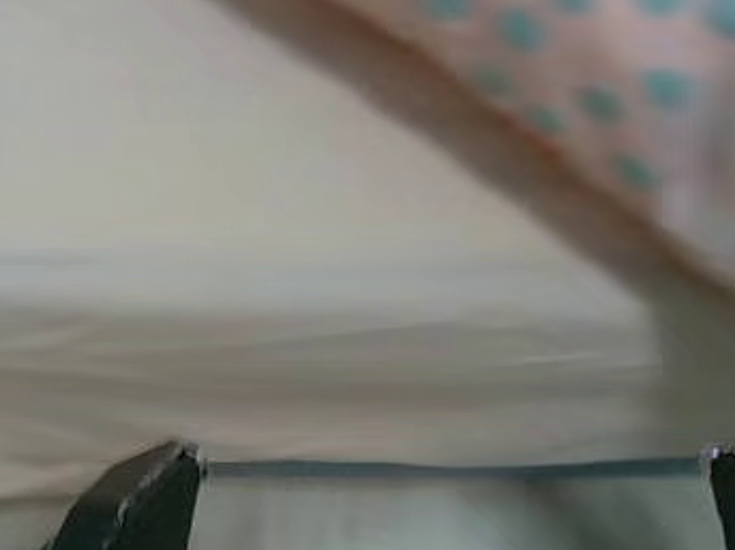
depth reading for point (69, 298) (cm): 35.5
excess range of point (401, 180) relative to point (684, 202) (cm): 6.2
Euclidean distance point (146, 236) to point (684, 202) (cm): 20.0
depth to point (33, 5) (cm): 36.0
depth to point (481, 150) (cm): 35.0
camera depth of point (146, 236) (cm): 34.4
point (481, 150)–point (33, 5) distance (cm): 19.0
viewer distance to point (448, 20) (cm): 30.9
